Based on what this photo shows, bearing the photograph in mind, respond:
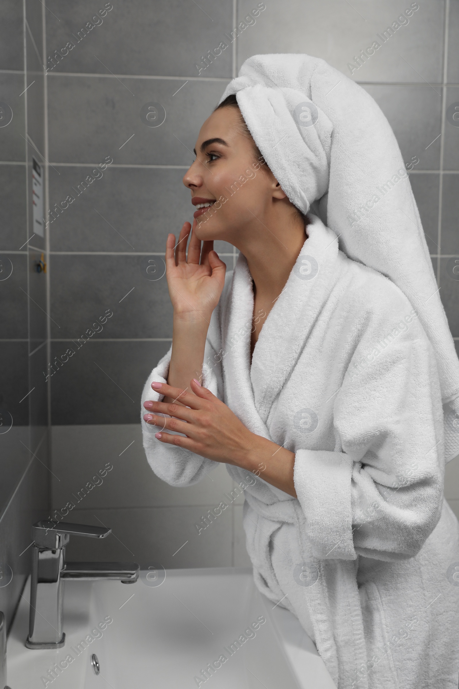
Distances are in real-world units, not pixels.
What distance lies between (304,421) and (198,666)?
0.52 metres

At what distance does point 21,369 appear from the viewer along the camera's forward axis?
1186 mm

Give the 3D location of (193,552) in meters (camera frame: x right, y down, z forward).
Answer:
(-0.11, 0.64, 1.65)

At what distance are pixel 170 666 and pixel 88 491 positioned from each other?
695 millimetres

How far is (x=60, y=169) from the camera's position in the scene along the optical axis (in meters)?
1.53

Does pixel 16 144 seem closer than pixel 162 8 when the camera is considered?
Yes

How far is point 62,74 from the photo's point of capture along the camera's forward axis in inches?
58.8

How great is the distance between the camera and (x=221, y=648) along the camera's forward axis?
105 centimetres

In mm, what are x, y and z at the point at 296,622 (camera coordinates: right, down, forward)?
(120, 495, 961)

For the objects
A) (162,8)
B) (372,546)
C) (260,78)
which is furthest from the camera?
(162,8)

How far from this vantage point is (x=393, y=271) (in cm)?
89

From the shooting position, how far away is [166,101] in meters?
1.53

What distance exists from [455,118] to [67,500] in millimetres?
1621

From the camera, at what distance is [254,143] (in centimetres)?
99

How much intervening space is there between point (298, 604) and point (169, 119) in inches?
50.4

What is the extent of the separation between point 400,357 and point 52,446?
114 cm

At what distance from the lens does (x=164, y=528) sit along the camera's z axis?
5.38 ft

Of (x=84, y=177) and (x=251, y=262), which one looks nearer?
(x=251, y=262)

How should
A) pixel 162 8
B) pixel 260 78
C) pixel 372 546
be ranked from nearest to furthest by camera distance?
pixel 372 546 → pixel 260 78 → pixel 162 8

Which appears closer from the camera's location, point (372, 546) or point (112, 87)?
point (372, 546)

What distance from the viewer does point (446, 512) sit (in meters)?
1.01

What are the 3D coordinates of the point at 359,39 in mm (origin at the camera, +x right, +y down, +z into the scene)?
(376, -881, 1560)

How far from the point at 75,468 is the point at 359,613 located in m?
0.99
